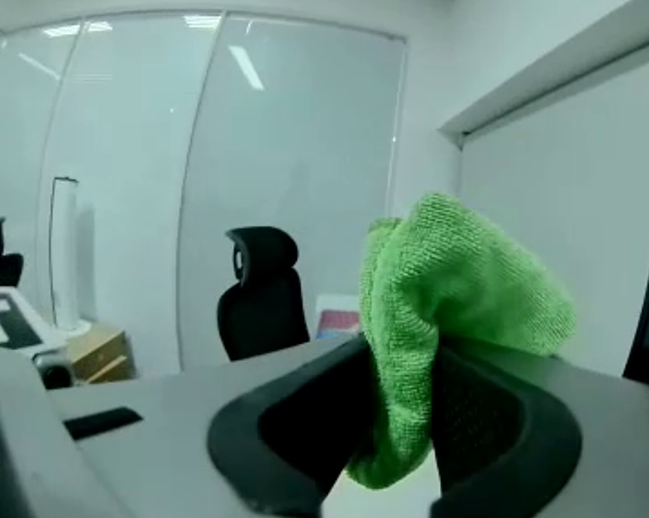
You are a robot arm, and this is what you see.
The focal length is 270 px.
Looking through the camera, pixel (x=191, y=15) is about 1.30 metres away.
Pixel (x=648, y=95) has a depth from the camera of 0.29 metres.
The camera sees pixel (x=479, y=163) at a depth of 1.18 metres.
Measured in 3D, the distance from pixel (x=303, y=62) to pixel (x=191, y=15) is 0.84 metres.
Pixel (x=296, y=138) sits 1.44 metres from the camera.
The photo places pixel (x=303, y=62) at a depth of 1.36 metres.
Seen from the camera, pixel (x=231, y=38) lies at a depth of 1.34 metres.
